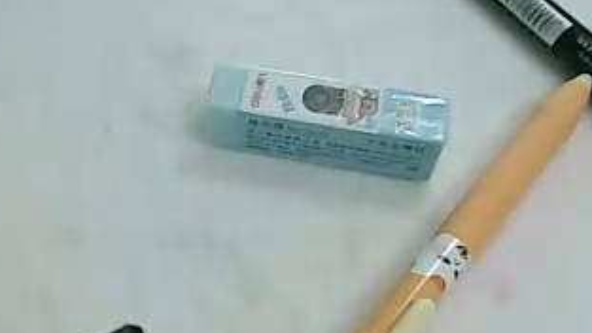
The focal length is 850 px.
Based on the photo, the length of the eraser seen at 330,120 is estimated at 0.055 m.
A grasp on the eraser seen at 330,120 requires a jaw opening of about 0.020 m.
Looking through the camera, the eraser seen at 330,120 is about 0.194 m away.
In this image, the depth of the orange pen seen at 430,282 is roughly 0.181 m.
